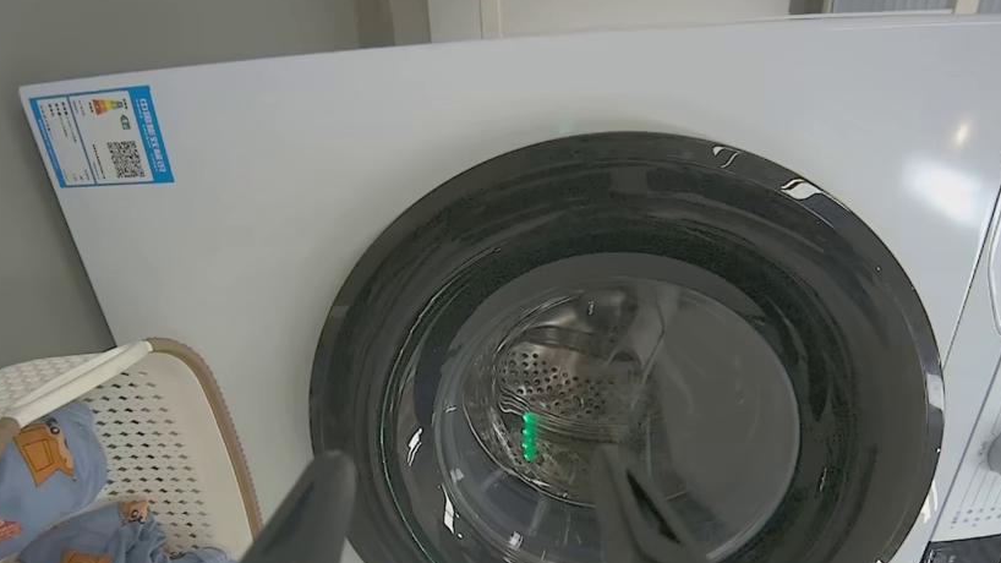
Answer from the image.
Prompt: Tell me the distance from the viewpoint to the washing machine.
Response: 380 mm.

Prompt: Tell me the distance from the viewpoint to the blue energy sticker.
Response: 422 mm.

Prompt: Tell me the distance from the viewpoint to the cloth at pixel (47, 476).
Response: 405 mm.

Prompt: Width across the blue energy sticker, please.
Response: 65 mm.

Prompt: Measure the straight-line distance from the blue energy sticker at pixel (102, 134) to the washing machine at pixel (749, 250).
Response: 455 mm.

